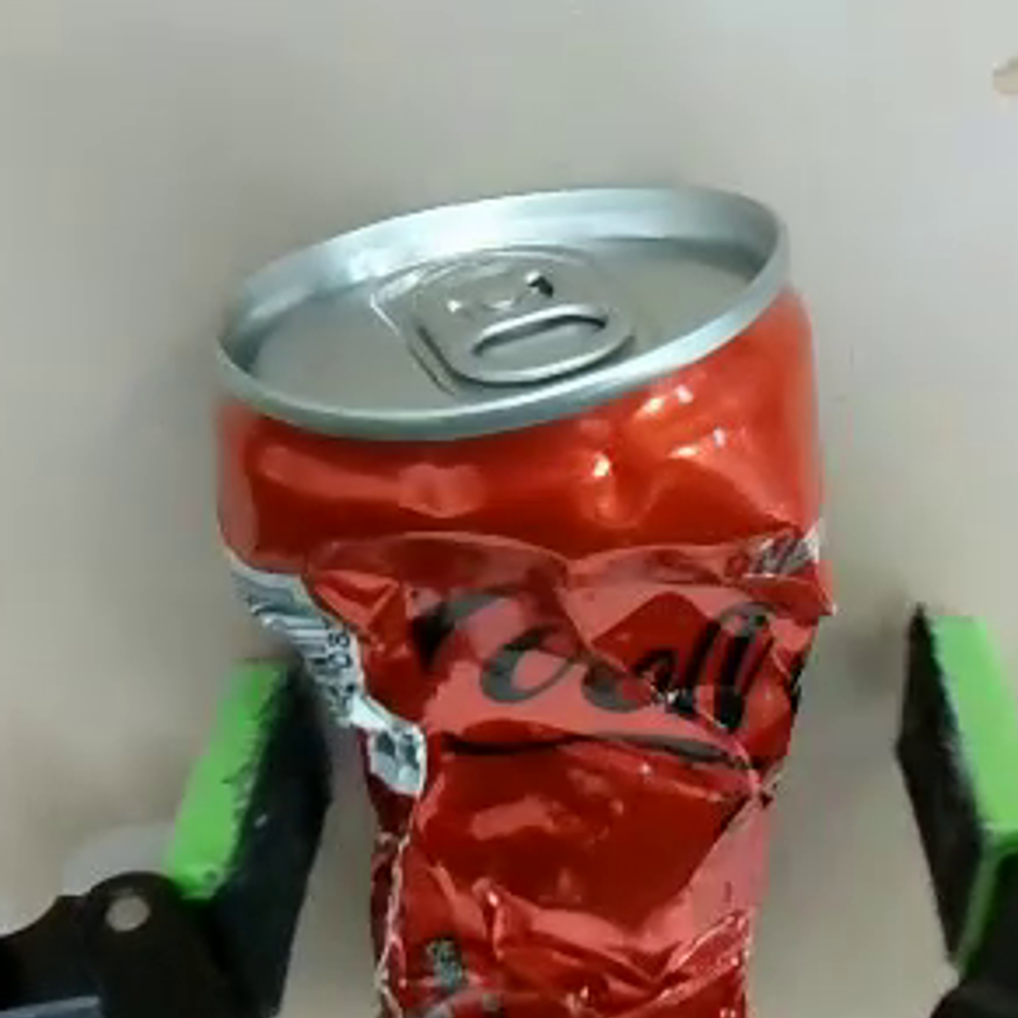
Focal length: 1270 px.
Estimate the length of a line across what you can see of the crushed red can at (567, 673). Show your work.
Physical size ≈ 4.1 cm
Opposite edges: (320, 693), (808, 655)
Apparent size = √((808 - 320)² + (693 - 655)²) = 489 px
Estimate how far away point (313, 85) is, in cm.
13.0
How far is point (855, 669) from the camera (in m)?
0.148
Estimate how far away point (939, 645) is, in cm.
12.7
